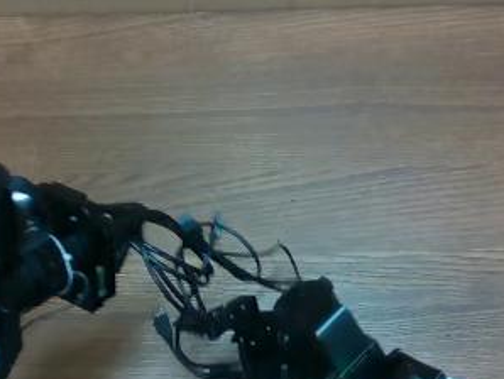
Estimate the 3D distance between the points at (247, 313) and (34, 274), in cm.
24.3
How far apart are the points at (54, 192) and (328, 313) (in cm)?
24.3
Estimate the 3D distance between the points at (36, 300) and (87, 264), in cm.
5.6
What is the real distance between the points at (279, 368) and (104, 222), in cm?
21.2
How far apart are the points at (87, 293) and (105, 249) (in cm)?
4.1
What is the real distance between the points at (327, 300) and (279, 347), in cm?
10.7
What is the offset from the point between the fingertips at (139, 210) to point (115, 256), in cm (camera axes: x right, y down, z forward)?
-1.3, 4.4, -6.4
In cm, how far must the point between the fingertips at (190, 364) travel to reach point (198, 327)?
8.0
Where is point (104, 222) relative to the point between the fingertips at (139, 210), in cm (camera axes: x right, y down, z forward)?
-2.1, 1.6, -7.6
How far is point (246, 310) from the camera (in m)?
0.759
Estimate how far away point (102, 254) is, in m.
0.637
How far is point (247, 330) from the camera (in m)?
0.726
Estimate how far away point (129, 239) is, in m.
0.675
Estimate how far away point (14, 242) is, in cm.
55.7
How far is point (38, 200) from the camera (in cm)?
63.7
